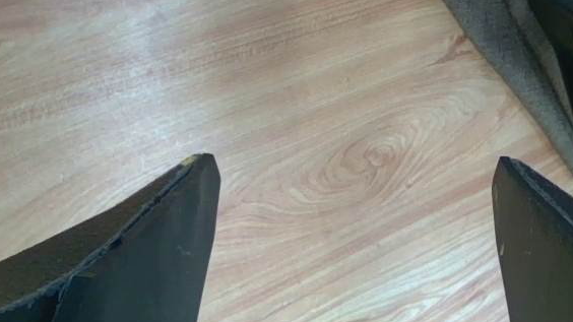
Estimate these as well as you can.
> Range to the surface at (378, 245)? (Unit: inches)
12.3 in
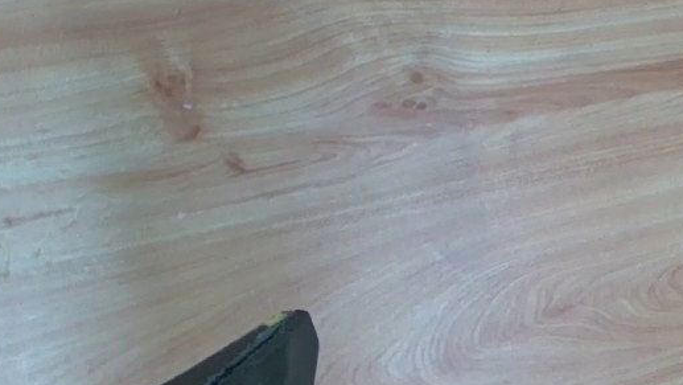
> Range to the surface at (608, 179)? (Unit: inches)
14.5 in
